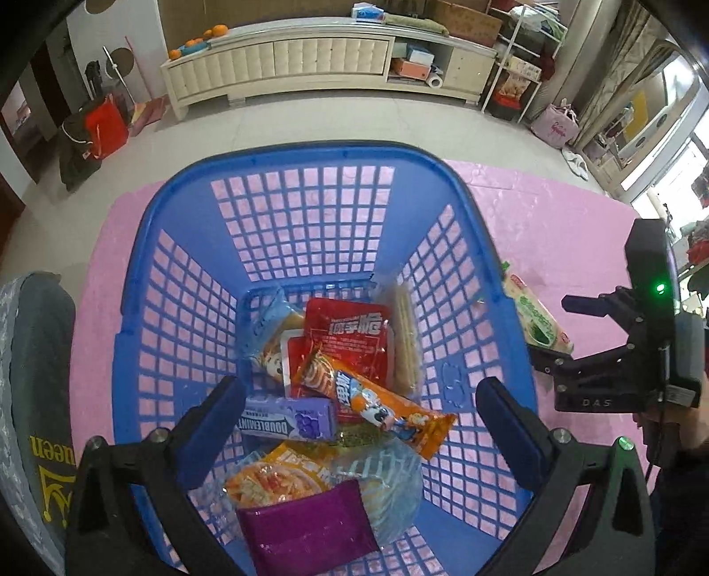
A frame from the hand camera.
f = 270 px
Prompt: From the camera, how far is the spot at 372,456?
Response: 14.5 centimeters

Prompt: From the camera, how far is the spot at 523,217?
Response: 30.1 centimeters

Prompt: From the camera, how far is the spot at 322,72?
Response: 98.0 centimeters

